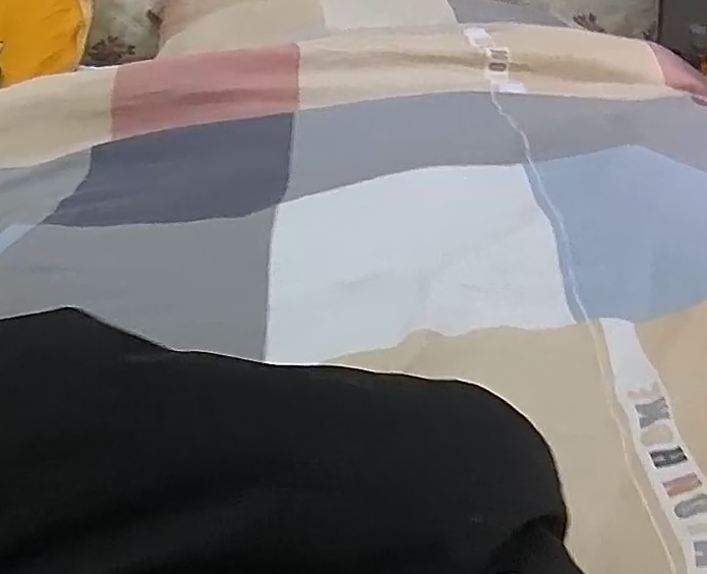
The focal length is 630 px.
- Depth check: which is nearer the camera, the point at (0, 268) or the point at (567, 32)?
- the point at (0, 268)
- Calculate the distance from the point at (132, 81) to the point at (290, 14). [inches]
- approximately 10.1 inches
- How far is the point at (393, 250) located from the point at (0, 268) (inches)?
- approximately 10.2 inches
